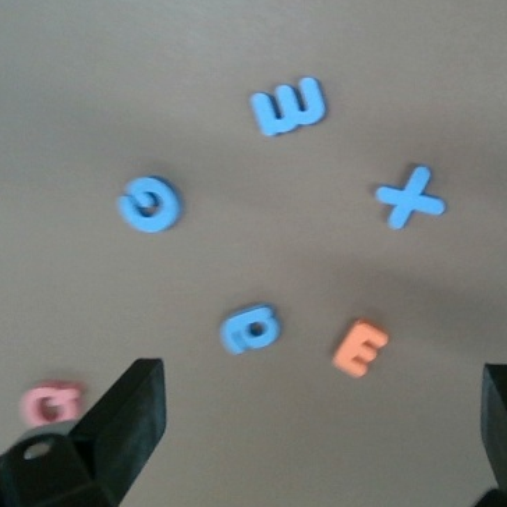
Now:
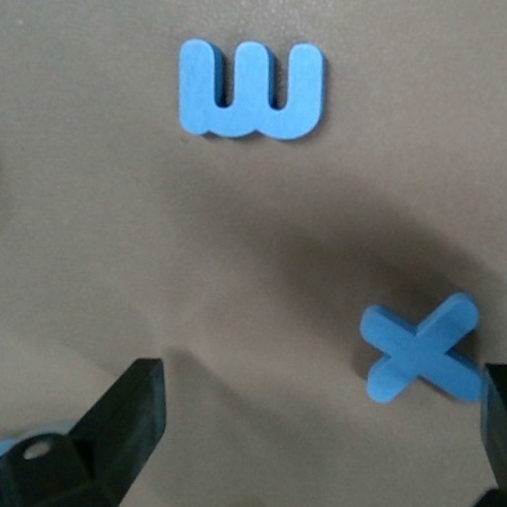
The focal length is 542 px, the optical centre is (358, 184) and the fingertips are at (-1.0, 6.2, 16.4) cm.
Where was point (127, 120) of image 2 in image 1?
[237, 142]
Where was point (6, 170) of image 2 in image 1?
[191, 185]
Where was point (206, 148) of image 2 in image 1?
[278, 140]
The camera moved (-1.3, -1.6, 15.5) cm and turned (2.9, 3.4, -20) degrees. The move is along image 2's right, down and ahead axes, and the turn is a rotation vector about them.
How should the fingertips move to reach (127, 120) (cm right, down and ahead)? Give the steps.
In image 1: (237, 142)
Lens distortion: small
With the camera's turn undone = (237, 142) rotated by (-2.9, -3.4, 20) degrees = (221, 124)
Shift in x = 221 - 127 = 94 px
Pixels from centre = 221 - 358 = -137 px
Depth = (focal length × move right - pixels from centre × move ahead) / shift = (542 × (-1.3) - (-137) × 15.5) / 94 = (-704.6 - (-2123.5)) / 94 = 1418.9 / 94 = 15.1 cm
Right of the camera = (x - centre x) × depth / focal length = (127 - 358) × 15.1 / 542 = -6.4 cm
Down from the camera = (y - centre y) × depth / focal length = (120 - 184) × 15.1 / 542 = -1.8 cm
From the fingertips = (right, down, depth) - fingertips = (-6.4, -1.8, 15.1) - (-1.0, 6.2, 16.4) = (-5.4, -8.0, -1.3) cm
Between the fingers? no
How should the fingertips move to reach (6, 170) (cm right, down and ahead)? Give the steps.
In image 1: (191, 185)
Lens distortion: small
With the camera's turn undone = (191, 185) rotated by (-2.9, -3.4, 20) degrees = (161, 148)
Shift in x = 161 - 6 = 155 px
Pixels from centre = 161 - 358 = -197 px
Depth = (focal length × move right - pixels from centre × move ahead) / shift = (542 × (-1.3) - (-197) × 15.5) / 155 = (-704.6 - (-3053.5)) / 155 = 2348.9 / 155 = 15.2 cm
Right of the camera = (x - centre x) × depth / focal length = (6 - 358) × 15.2 / 542 = -9.9 cm
Down from the camera = (y - centre y) × depth / focal length = (170 - 184) × 15.2 / 542 = -0.4 cm
From the fingertips = (right, down, depth) - fingertips = (-9.9, -0.4, 15.2) - (-1.0, 6.2, 16.4) = (-8.9, -6.6, -1.2) cm
Between the fingers? no
